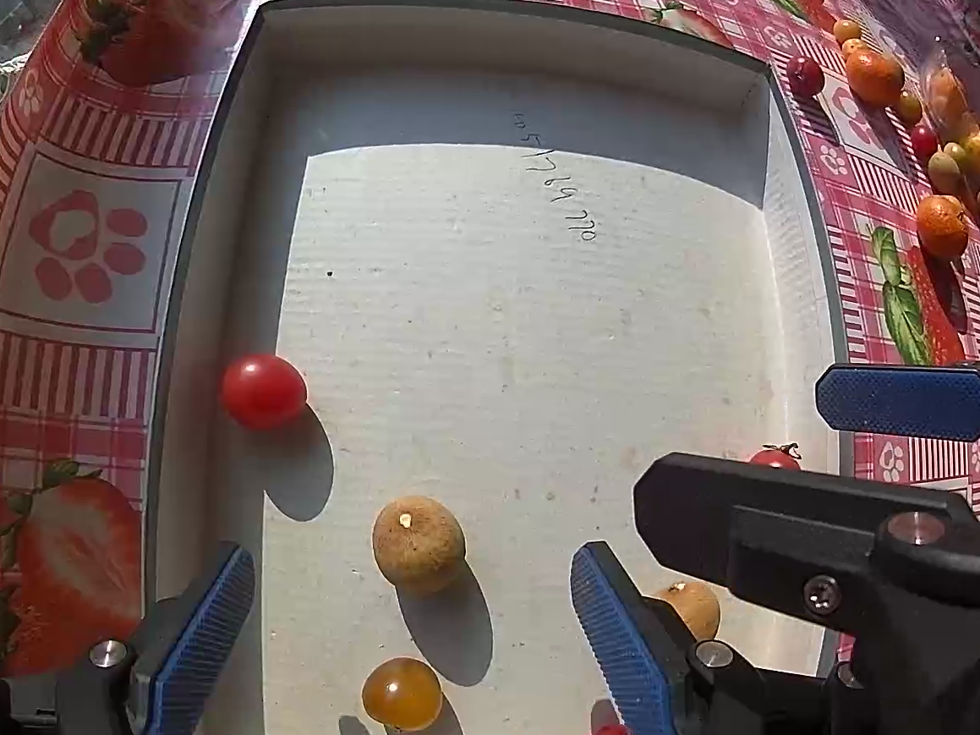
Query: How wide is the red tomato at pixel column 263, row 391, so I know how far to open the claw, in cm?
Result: about 2.5 centimetres
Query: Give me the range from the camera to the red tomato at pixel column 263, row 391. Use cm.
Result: about 14.2 centimetres
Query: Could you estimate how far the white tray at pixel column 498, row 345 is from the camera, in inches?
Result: about 6.3 inches
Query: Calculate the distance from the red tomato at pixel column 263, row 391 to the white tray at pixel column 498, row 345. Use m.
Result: about 0.072 metres
